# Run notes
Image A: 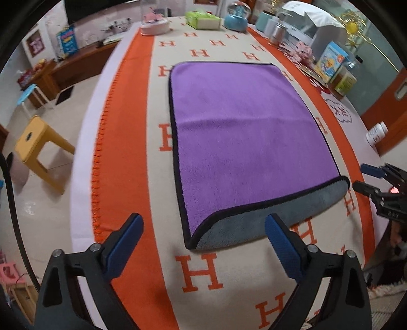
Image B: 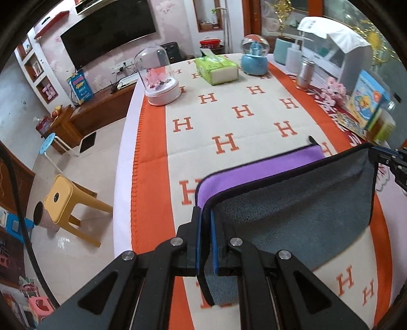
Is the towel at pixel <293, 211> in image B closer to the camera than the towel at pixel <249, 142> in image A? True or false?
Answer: true
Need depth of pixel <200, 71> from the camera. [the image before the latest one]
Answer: ~10.5in
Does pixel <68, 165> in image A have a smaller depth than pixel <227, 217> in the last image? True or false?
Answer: false
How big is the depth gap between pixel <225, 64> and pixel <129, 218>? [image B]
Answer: ~5.4in
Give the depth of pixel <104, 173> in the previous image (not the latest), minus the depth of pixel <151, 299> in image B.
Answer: 5.3in
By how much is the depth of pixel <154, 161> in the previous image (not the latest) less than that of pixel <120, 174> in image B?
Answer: 4.6in
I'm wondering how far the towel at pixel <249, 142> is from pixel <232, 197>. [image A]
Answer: ~3.3in
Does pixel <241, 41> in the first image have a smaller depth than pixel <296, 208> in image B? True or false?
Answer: false
